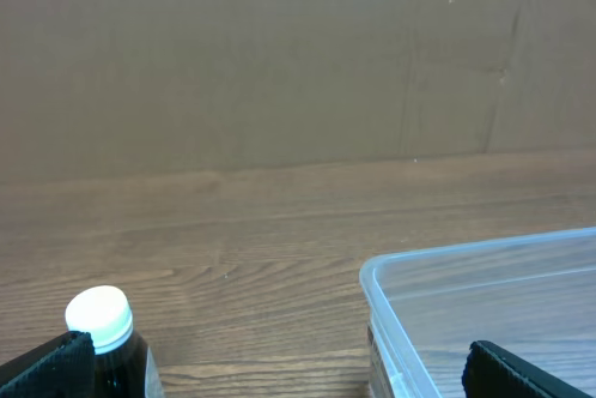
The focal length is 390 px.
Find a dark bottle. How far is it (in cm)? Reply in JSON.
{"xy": [126, 397], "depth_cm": 20.3}
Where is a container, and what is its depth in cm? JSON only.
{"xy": [552, 294], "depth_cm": 27.4}
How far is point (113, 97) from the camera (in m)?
0.559
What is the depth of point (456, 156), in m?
0.627
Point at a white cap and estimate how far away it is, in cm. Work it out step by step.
Position in the image: (99, 315)
Edge pixels: (78, 293), (125, 340)
Span in the image = sqrt((125 - 78)^2 + (340 - 293)^2) = 66 px
Actual span ≈ 3.5 cm
Depth = focal length * actual span / span in the image = 390 * 3.5 / 66 = 20.7 cm
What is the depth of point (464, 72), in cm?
56.9
